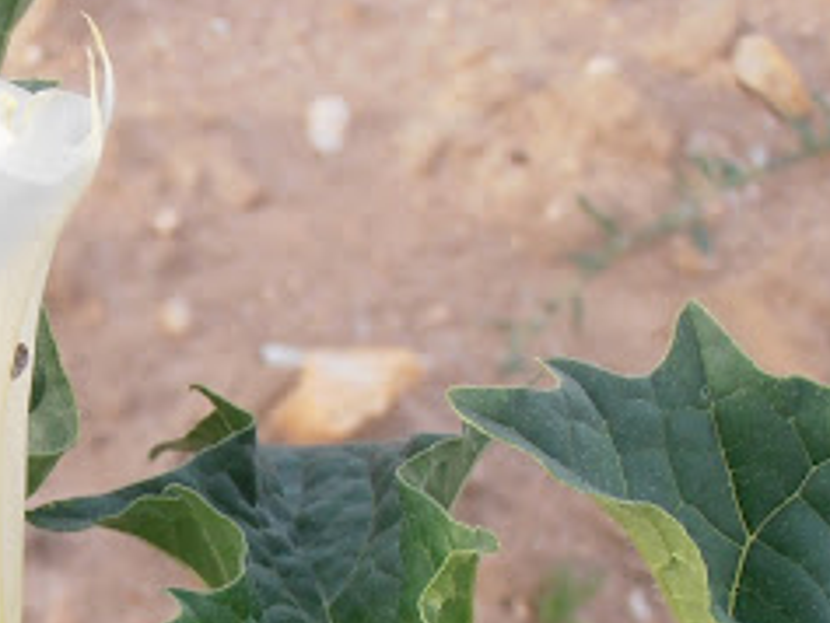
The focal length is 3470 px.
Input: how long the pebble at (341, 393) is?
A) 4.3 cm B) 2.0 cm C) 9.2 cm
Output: B
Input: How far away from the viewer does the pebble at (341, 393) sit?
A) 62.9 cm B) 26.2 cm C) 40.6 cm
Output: C
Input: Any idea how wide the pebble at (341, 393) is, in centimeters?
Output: 1.0 cm
